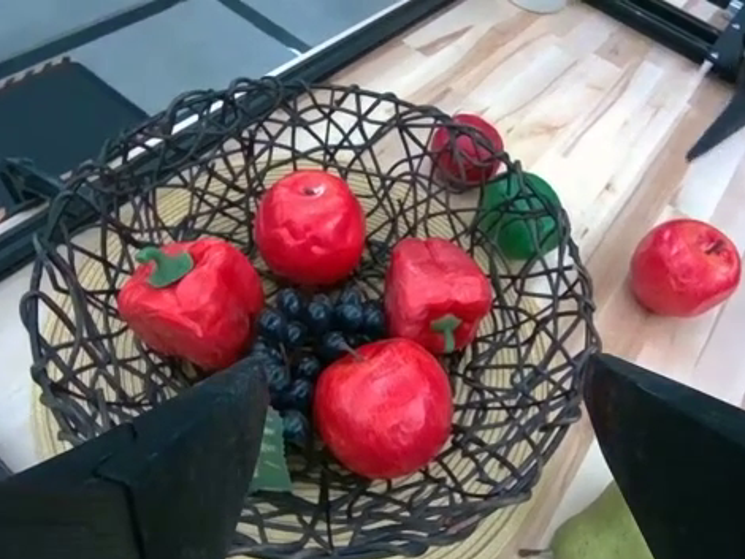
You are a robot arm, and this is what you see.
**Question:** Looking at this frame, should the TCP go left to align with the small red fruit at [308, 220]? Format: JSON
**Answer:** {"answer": true}

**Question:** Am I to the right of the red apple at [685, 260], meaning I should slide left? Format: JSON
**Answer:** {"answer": false}

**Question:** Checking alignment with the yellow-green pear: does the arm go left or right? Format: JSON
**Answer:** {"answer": "right"}

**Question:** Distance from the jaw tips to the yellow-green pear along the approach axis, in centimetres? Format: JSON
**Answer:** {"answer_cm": 13.5}

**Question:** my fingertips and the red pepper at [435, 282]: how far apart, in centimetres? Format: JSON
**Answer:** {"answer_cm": 22.6}

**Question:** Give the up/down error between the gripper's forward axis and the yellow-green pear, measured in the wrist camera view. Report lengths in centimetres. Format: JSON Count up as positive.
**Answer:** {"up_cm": -18.8}

